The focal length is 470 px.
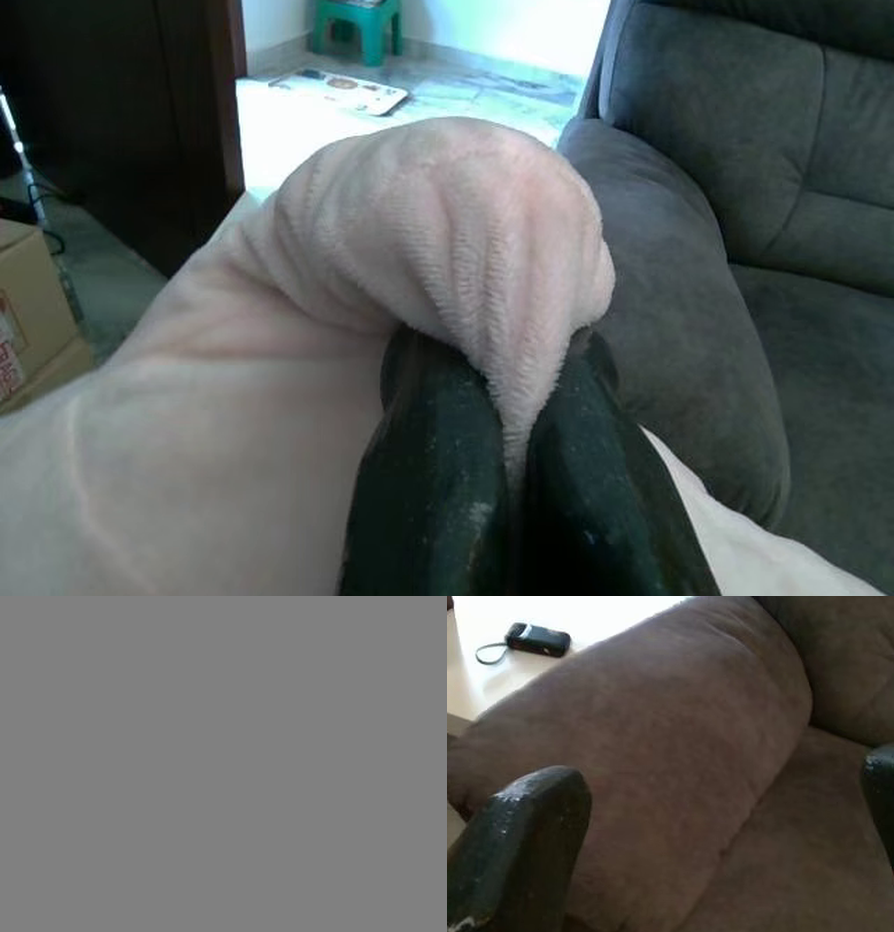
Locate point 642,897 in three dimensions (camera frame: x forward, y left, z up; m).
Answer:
(0.381, 0.023, -0.111)

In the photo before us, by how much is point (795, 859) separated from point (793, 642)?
0.37 m

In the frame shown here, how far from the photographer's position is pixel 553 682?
46.2cm

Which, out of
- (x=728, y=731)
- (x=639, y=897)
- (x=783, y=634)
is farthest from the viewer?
(x=783, y=634)

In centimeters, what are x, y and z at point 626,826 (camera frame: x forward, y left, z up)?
(38.2, 3.6, -5.2)

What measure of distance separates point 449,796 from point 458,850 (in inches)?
14.67

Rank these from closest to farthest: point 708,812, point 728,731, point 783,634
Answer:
point 708,812 → point 728,731 → point 783,634

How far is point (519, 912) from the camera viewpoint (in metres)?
0.06

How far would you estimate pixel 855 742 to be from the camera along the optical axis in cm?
74.4

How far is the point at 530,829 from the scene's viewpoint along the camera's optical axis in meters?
0.07

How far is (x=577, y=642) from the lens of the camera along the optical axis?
3.173 ft

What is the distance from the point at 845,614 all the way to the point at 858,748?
203 millimetres

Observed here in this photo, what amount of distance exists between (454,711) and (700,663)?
1.431ft

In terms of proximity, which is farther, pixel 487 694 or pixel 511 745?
pixel 487 694

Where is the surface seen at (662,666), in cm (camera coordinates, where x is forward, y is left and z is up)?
(52.2, 0.9, 11.0)

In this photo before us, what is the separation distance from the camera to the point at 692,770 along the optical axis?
1.486ft

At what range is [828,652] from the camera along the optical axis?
711mm

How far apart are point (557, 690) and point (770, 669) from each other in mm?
329

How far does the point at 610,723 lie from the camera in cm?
43.0

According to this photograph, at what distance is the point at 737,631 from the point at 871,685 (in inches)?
8.79

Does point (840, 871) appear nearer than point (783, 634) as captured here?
Yes

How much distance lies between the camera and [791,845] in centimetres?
53.1
